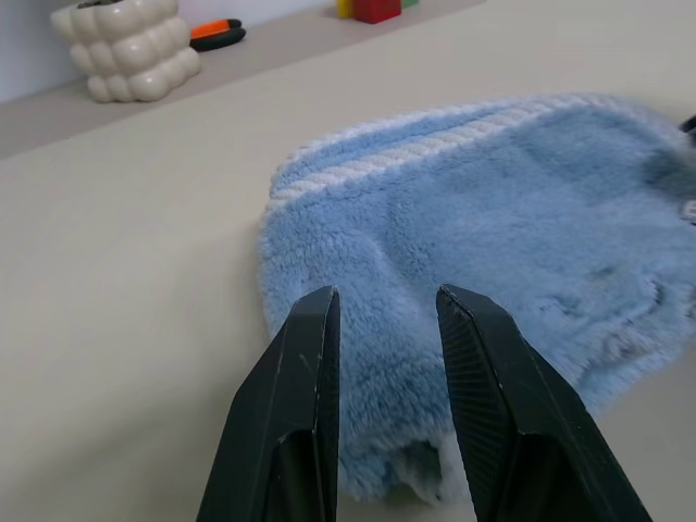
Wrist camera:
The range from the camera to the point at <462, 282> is 13.9 cm.
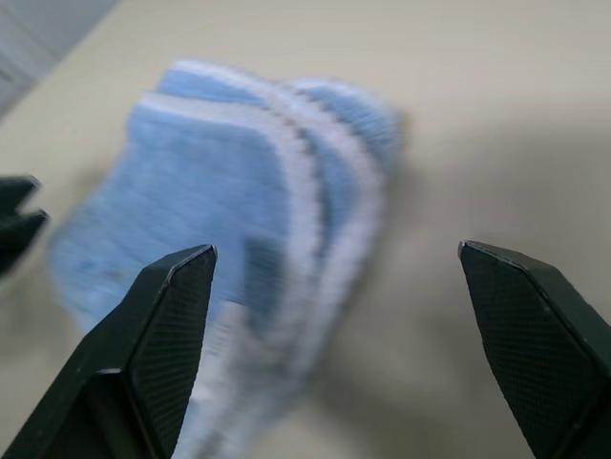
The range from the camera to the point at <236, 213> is 13.6 cm.
